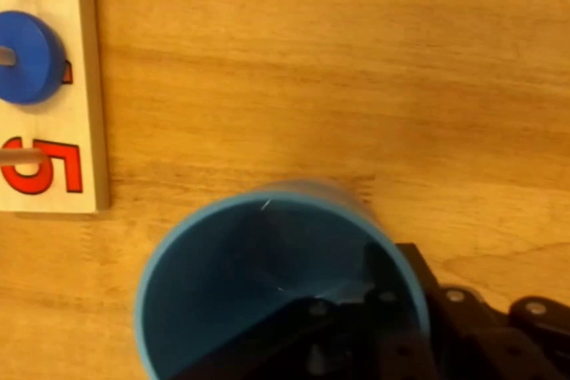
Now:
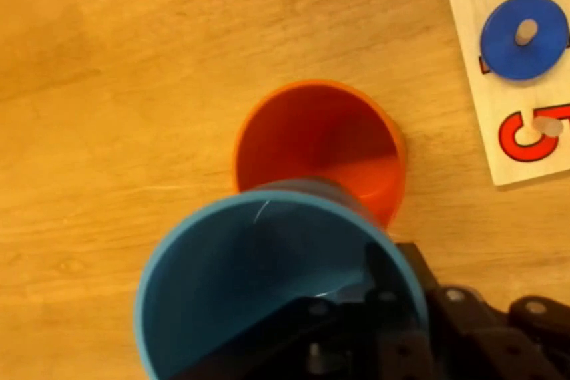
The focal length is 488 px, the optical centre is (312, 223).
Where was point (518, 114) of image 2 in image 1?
[18, 139]
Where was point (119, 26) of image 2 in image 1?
out of view
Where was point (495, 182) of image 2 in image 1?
out of view
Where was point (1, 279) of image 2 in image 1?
out of view
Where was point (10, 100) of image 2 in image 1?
out of view
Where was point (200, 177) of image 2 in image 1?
out of view
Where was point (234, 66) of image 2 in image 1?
out of view
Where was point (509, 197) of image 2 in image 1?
[24, 226]
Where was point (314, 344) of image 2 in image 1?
on the gripper
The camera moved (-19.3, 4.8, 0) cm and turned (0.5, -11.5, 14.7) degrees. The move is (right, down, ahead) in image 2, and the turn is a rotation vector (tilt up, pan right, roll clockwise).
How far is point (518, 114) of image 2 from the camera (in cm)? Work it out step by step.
Match in image 1: (18, 139)
Lens distortion: small
Without the rotation = (18, 139) rotated by (-0.5, 11.5, -14.7) degrees = (128, 209)
Disparity in x = 128 - 518 = -390 px
Pixels from centre = 128 - 312 = -184 px
Depth = (focal length * move right - pixels from centre * move ahead) / disparity = (488 * (-19.3) - (-184) * 0) / (-390) = (-9418.4 - 0) / (-390) = -9418.4 / (-390) = 24.1 cm
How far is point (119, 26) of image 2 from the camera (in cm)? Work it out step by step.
Match in image 1: out of view, so can't triangulate
Estimated depth ≈ 31.8 cm
